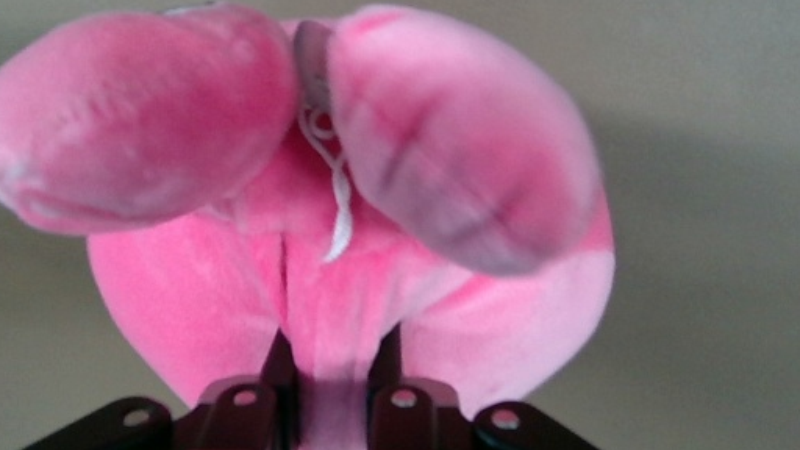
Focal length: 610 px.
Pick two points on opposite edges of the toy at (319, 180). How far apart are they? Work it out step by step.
Physical size ≈ 13.8 cm
Opposite edges: (136, 349), (482, 31)
Size in the image = √((482 - 136)² + (349 - 31)²) = 470 px
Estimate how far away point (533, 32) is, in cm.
27.1
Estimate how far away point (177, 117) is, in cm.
13.3
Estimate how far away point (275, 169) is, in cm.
15.7
